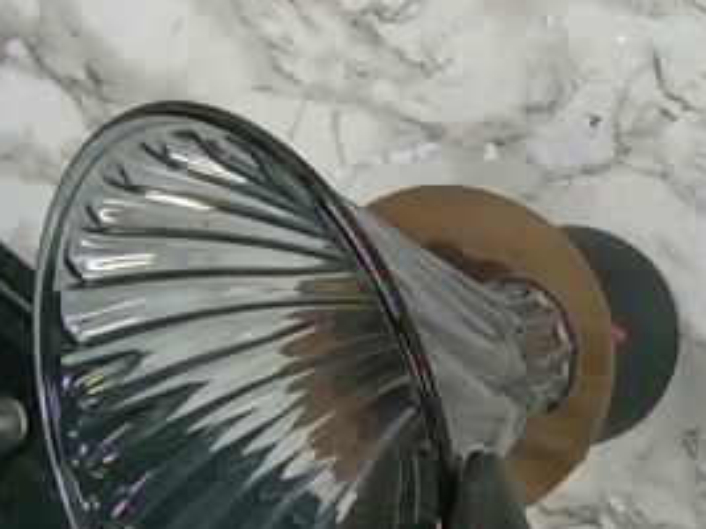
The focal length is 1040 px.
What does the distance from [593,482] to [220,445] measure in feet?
0.83

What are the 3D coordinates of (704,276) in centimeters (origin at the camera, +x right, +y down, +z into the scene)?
(14.0, 0.4, 40.2)

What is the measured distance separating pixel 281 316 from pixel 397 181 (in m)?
0.27

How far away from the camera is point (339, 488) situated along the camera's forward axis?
19.8 centimetres

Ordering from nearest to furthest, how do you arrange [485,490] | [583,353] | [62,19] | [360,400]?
[485,490] → [360,400] → [583,353] → [62,19]

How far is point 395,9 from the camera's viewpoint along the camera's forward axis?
1.539 ft

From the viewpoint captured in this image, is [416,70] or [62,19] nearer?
[416,70]

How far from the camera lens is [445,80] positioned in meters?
0.46

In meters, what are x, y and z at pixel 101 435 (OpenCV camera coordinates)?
(-0.048, 0.033, 0.206)

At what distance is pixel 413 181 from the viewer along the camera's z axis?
462 mm

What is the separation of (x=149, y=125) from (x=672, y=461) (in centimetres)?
30.1

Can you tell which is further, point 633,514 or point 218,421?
point 633,514

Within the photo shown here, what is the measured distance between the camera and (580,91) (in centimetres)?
42.8

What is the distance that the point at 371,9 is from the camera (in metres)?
0.47

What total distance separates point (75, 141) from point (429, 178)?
196 mm

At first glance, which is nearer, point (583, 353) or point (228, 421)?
point (228, 421)

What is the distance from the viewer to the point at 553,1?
435 millimetres

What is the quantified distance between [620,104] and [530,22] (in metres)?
0.05

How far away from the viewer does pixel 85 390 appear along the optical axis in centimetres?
20.6

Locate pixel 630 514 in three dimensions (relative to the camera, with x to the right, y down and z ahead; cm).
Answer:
(11.4, 10.3, 41.1)

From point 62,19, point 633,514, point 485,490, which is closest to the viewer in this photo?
point 485,490

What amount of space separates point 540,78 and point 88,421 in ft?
0.94

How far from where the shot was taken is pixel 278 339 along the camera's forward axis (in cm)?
20.2
